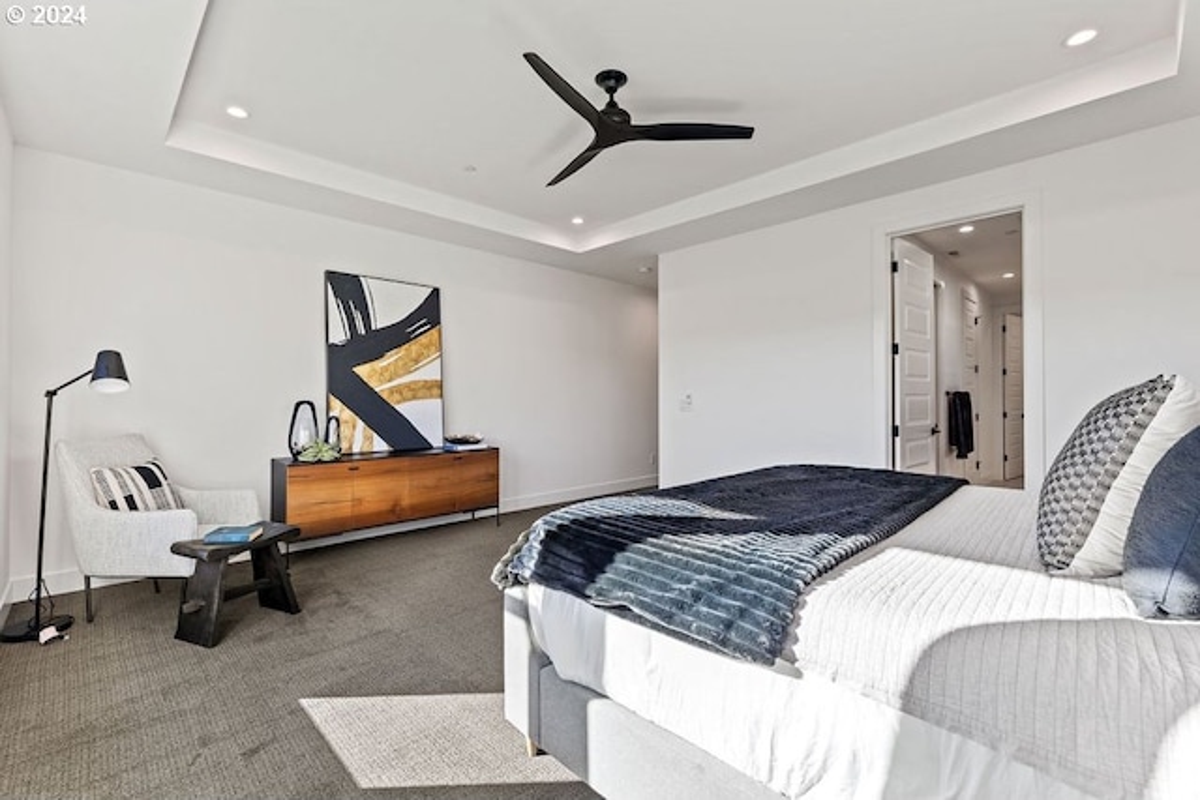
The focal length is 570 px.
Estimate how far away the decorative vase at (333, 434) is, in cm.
443.0
